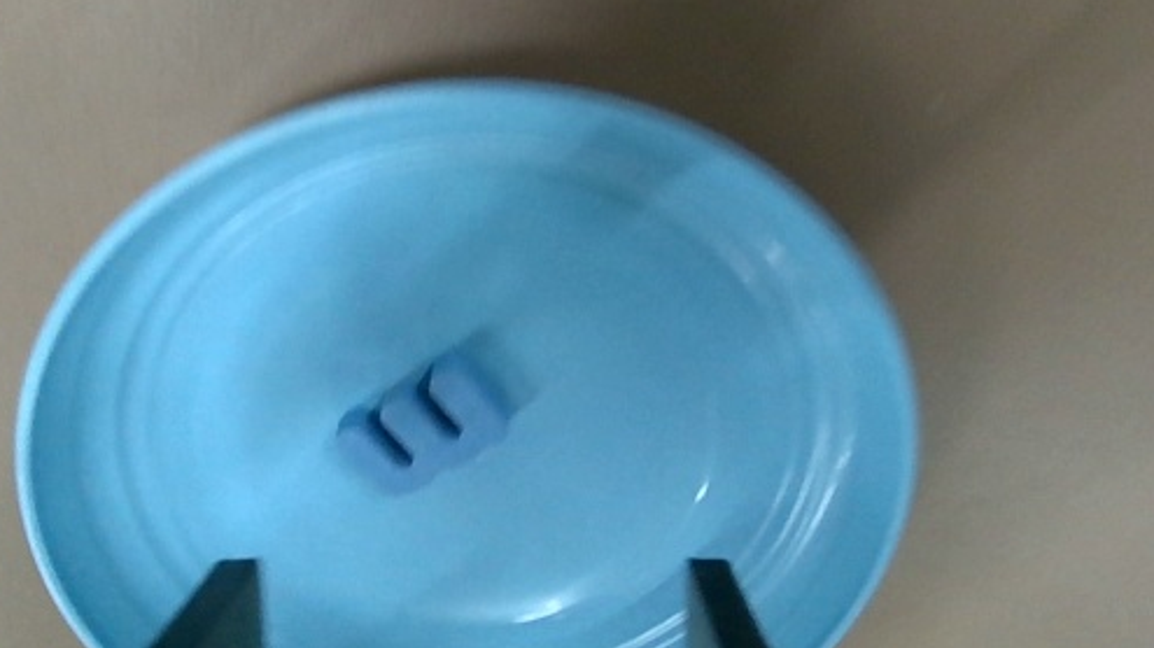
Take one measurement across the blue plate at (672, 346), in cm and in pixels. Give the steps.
Actual size ≈ 19.0 cm
Edges: (19, 439), (915, 439)
Size in the image = 915 − 19 = 896 px
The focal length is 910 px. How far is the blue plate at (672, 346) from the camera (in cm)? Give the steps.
Distance = focal length × actual size / size in the image = 910 × 19.0 / 896 = 19.3 cm
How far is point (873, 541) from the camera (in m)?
0.214
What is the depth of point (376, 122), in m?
0.168
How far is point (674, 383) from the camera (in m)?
0.211
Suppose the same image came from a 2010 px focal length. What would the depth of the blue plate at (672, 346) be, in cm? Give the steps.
Distance = focal length × actual size / size in the image = 2010 × 19.0 / 896 = 42.6 cm
